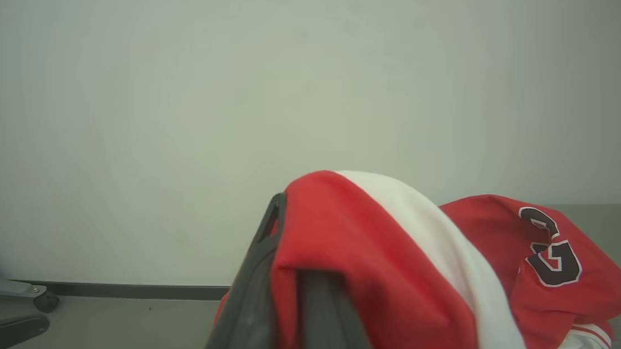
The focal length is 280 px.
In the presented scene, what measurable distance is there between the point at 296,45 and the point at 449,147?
1.214 feet

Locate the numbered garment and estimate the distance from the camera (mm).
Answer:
(546, 262), 231 mm

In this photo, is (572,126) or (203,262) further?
(203,262)

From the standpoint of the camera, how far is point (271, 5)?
0.495 metres

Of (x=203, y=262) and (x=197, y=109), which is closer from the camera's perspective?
(x=197, y=109)

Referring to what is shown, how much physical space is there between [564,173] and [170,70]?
0.858 metres

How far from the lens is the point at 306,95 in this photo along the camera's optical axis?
21.90 inches

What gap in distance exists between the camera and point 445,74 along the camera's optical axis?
53.4cm

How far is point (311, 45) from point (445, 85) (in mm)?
265

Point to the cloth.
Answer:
(346, 250)

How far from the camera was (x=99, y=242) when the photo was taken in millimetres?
692

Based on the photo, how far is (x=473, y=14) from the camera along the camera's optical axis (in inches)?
19.52

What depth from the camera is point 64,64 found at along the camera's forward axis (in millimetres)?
540

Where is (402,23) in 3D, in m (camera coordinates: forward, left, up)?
(0.504, -0.162, 0.268)

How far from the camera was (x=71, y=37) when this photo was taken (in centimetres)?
51.6

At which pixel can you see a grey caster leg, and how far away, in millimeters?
(28, 293), 687 millimeters

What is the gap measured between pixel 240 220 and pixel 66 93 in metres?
0.462

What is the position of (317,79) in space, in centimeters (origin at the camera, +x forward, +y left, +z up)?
(54.3, -1.3, 18.4)

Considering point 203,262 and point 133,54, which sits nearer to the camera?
point 133,54

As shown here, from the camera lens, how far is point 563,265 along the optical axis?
0.723ft
